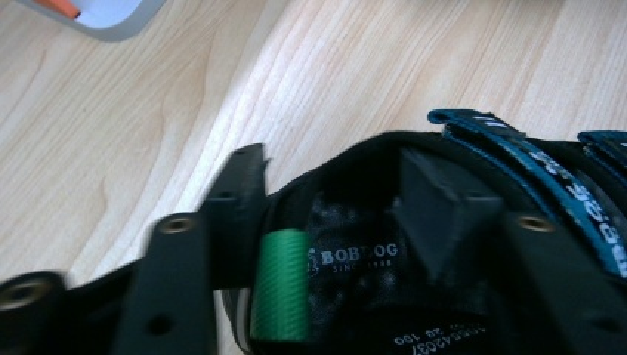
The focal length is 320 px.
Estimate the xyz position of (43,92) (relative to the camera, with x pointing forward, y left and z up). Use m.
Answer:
(0.196, 0.166, 0.053)

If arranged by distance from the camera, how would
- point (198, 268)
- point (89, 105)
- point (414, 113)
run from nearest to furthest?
point (198, 268) → point (414, 113) → point (89, 105)

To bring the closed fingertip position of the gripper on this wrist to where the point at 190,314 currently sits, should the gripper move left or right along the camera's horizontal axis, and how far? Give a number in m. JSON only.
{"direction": "left", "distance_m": 0.024}

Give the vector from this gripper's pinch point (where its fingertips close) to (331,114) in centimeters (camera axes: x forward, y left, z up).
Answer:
(6.6, -0.5, 2.9)

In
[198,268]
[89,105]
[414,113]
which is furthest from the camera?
[89,105]

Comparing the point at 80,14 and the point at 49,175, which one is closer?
the point at 49,175

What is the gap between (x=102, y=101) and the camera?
0.624ft

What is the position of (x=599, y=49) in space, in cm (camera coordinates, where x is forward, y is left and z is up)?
(17.2, -15.4, 6.9)

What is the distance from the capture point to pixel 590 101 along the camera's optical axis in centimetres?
16.3

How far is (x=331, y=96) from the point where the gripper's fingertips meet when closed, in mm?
80

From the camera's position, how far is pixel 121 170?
0.573 feet

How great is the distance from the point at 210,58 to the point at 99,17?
0.251ft

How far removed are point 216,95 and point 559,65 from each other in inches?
7.43

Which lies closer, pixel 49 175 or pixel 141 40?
pixel 49 175

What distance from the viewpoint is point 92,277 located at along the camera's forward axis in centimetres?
15.8

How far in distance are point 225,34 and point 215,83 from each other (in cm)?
3.5

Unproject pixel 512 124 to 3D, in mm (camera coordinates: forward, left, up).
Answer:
(163, -101, 27)

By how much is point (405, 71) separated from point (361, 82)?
25mm

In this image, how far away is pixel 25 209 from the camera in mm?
173

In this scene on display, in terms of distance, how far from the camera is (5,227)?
171 mm

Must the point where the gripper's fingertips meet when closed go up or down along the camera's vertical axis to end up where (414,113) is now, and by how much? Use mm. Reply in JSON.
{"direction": "up", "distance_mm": 30}

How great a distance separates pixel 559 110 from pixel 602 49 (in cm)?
4.6

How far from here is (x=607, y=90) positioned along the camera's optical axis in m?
0.164

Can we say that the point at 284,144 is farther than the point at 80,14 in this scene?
No

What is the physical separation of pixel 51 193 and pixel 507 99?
9.88 inches

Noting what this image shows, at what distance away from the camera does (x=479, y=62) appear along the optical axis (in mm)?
175

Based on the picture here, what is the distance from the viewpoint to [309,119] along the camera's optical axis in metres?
0.174
